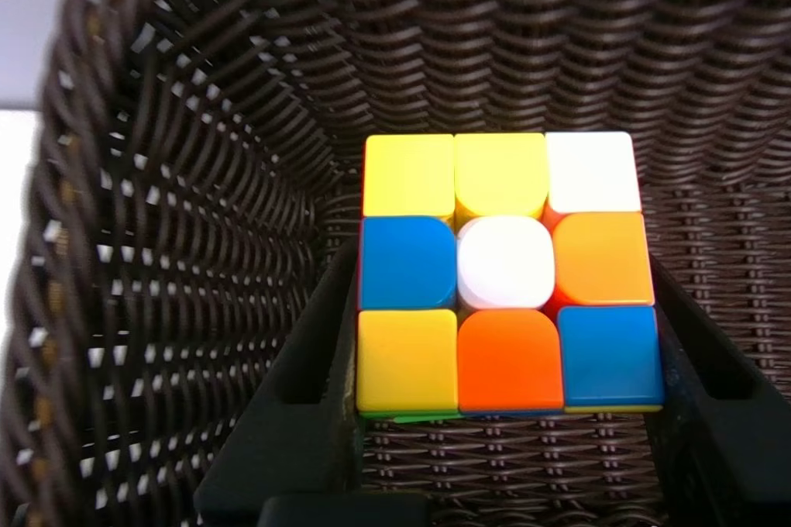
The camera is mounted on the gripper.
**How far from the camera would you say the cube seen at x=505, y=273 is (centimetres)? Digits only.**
9.8

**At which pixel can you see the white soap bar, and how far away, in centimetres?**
can't see any white soap bar

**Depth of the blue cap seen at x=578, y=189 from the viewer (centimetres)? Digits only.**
no blue cap in this image

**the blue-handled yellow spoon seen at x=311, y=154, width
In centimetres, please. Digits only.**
blue-handled yellow spoon not visible

